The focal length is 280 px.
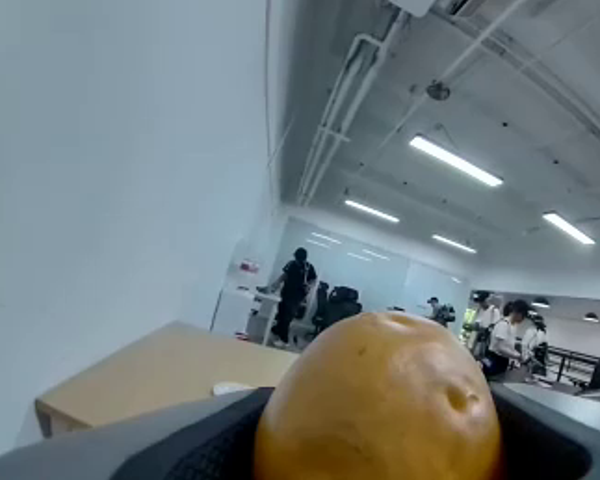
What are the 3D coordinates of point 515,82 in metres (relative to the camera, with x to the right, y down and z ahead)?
(1.933, -1.565, 1.954)

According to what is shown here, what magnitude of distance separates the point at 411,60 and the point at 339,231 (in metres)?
3.629

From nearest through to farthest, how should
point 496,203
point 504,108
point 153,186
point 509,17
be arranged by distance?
point 153,186, point 509,17, point 504,108, point 496,203

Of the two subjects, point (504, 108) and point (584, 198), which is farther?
point (584, 198)

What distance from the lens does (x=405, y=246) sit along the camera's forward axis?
5528 mm

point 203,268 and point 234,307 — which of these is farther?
point 234,307

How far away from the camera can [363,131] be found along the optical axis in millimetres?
4149

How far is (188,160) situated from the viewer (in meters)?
1.002

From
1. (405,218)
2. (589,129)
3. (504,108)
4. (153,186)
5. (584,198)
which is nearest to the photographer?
(153,186)

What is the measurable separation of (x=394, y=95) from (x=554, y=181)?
8.547ft

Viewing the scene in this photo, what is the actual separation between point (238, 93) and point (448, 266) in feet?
18.228

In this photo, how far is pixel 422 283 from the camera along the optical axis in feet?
17.754

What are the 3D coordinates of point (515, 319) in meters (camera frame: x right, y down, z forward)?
(2.030, 0.772, 2.101)

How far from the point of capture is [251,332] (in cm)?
427.9

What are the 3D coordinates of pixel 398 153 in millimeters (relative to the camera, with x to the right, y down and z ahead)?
(1566, -1456, 4326)

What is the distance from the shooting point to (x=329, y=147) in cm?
338.7

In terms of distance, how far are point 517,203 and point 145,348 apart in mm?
5395

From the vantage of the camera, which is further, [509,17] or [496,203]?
[496,203]

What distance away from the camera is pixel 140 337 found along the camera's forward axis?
102.3cm

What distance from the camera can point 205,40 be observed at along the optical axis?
723mm

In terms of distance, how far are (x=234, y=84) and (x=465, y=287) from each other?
5818mm

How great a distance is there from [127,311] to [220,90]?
811 millimetres

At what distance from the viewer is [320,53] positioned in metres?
2.530
